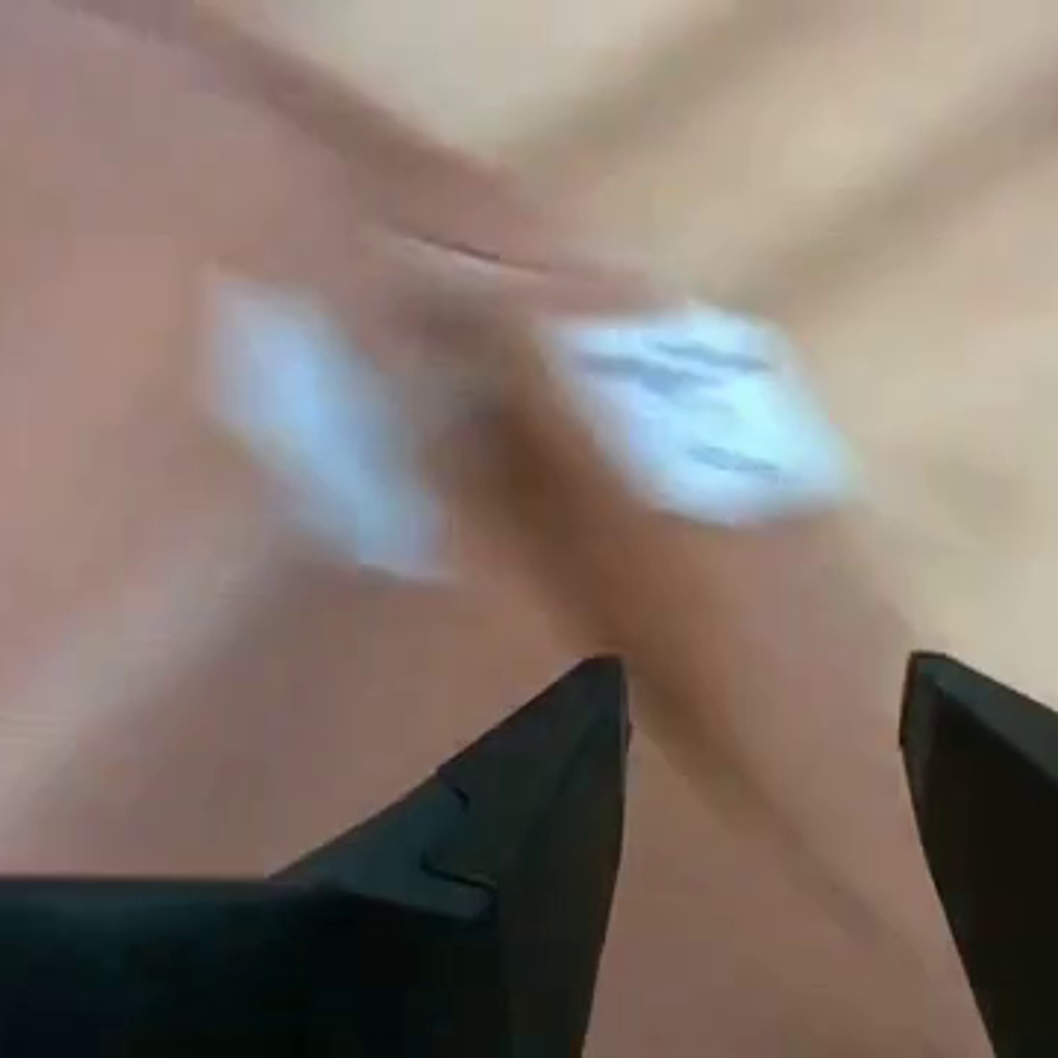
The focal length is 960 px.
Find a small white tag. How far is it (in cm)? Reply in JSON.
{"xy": [709, 421], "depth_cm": 18.1}
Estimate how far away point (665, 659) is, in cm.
17.7
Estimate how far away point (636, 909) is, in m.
0.172
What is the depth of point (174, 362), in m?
0.184
